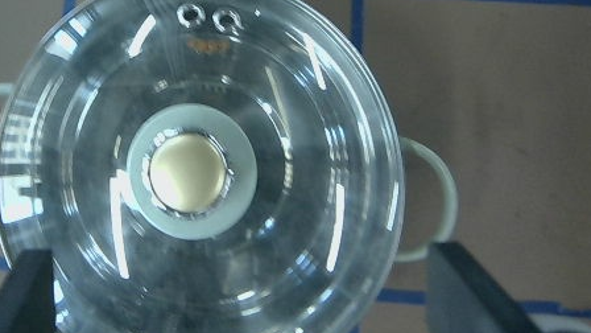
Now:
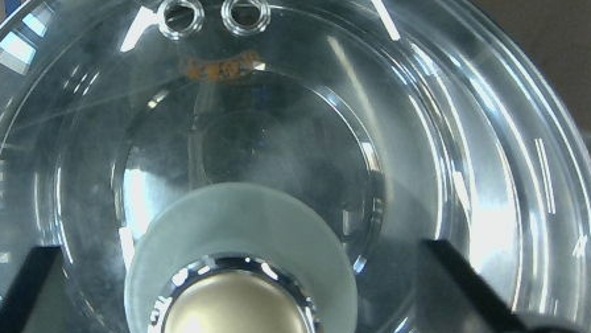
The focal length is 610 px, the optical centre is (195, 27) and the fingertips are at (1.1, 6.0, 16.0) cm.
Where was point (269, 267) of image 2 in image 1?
[214, 139]
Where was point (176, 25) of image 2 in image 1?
[187, 18]
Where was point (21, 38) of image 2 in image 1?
[91, 12]
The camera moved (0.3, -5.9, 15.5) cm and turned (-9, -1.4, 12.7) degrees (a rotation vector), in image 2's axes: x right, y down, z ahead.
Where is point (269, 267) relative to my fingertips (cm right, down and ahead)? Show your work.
Same point in image 1: (214, 139)
Lens distortion: small
Corrected for the turn = (214, 139) rotated by (9, 1.4, -12.7) degrees = (242, 34)
Parallax in y = 34 - 267 = -233 px
Pixels from centre = 34 - 27 = 7 px
Depth = (focal length * move down - pixels from centre * move ahead) / parallax = (610 * (-5.9) - 7 * 15.5) / (-233) = (-3599 - 108.5) / (-233) = -3707.5 / (-233) = 15.9 cm
Right of the camera = (x - centre x) * depth / focal length = (269 - 195) * 15.9 / 610 = 1.9 cm
Down from the camera = (y - centre y) * depth / focal length = (267 - 27) * 15.9 / 610 = 6.3 cm
From the fingertips = (right, down, depth) - fingertips = (1.9, 6.3, 15.9) - (1.1, 6.0, 16.0) = (0.8, 0.3, -0.1) cm
Is that point where the fingertips would close? yes
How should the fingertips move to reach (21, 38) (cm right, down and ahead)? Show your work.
Same point in image 1: (91, 12)
Lens distortion: small
Corrected for the turn = (91, 12) rotated by (9, 1.4, -12.7) degrees = (93, -62)
Parallax in y = -62 - 38 = -100 px
Pixels from centre = -62 - 27 = -89 px
Depth = (focal length * move down - pixels from centre * move ahead) / parallax = (610 * (-5.9) - (-89) * 15.5) / (-100) = (-3599 - (-1379.5)) / (-100) = -2219.5 / (-100) = 22.2 cm
Right of the camera = (x - centre x) * depth / focal length = (21 - 195) * 22.2 / 610 = -6.3 cm
Down from the camera = (y - centre y) * depth / focal length = (38 - 27) * 22.2 / 610 = 0.4 cm
From the fingertips = (right, down, depth) - fingertips = (-6.3, 0.4, 22.2) - (1.1, 6.0, 16.0) = (-7.4, -5.6, 6.2) cm
Is that point where the fingertips would close? no
